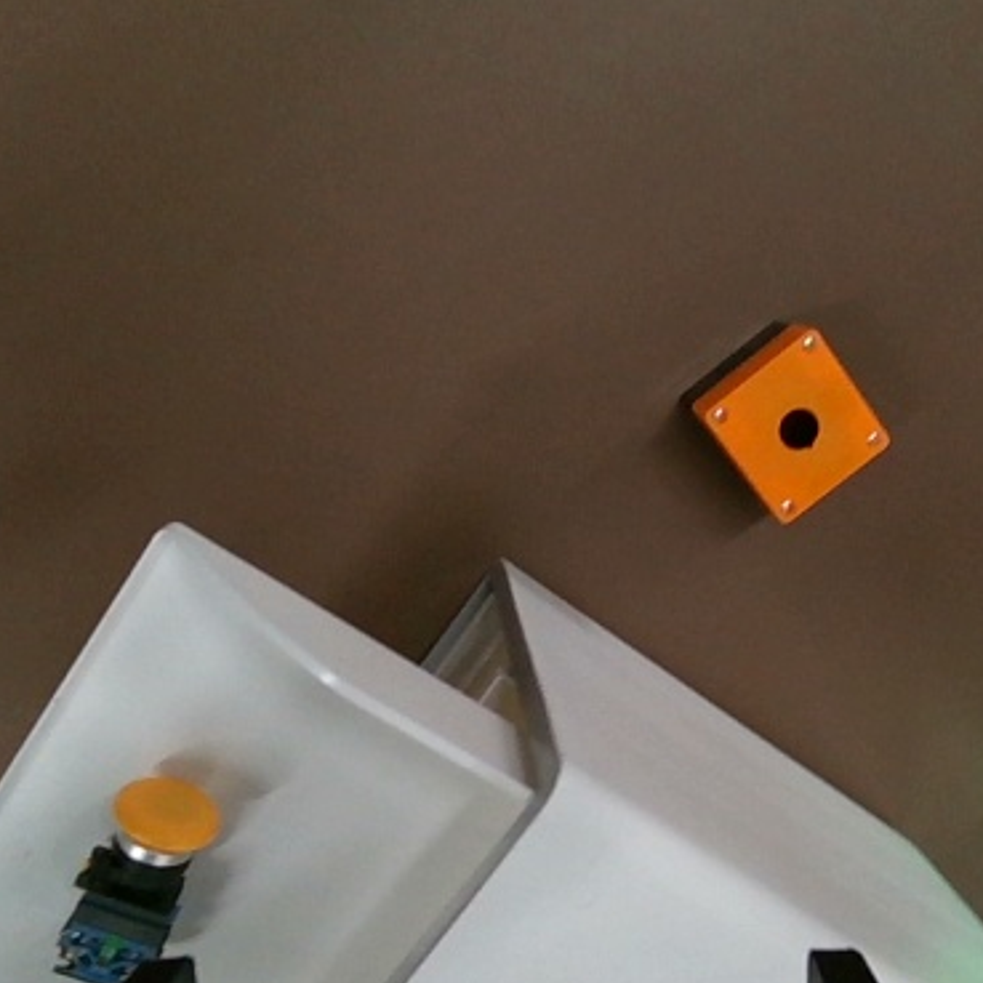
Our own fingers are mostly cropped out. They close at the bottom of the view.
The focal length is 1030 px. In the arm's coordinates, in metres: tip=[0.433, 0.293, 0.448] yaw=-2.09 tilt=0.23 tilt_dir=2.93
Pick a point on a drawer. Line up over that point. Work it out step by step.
Drawer: at (331, 725)
Going straight down, the gripper lands at: (489, 442)
Gap right in the image ≈ -0.064 m
Gap up in the image ≈ -0.065 m
Image right, in the arm's axes = (cos(yaw), sin(yaw)) = (cos(-2.09), sin(-2.09)) = (-0.496, -0.868)
Image up, in the arm's axes = (-sin(yaw), cos(yaw)) = (0.868, -0.496)
Move = gap right × image right + gap up × image up = -0.064 × (-0.496, -0.868) + (-0.065) × (0.868, -0.496) = (-0.025, 0.088) m
New position = tip + move = (0.433, 0.293) + (-0.025, 0.088) = (0.408, 0.381) m
Distance to move = √((-0.025)² + 0.088²) = 0.091 m
Lined up before the move (within 0.02 m)? 0.091 ≥ 0.02, so no
